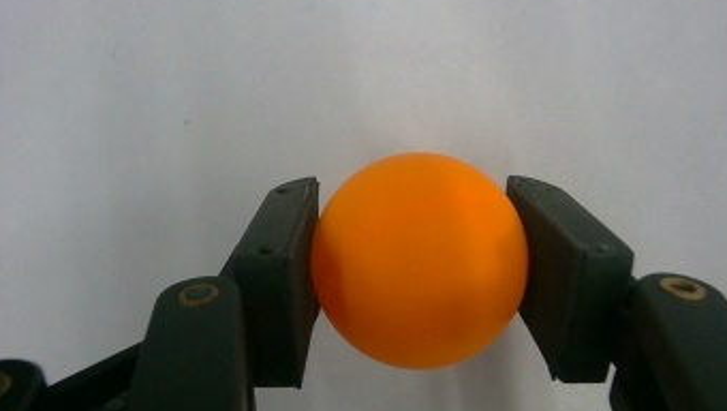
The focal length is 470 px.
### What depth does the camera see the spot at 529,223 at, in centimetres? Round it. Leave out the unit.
9

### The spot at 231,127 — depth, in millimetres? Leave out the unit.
131

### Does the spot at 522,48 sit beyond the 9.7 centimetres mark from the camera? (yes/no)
yes

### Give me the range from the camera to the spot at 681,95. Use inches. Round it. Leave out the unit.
5

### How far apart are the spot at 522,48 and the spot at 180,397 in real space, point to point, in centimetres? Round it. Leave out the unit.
11

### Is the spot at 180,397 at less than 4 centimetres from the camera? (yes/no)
no

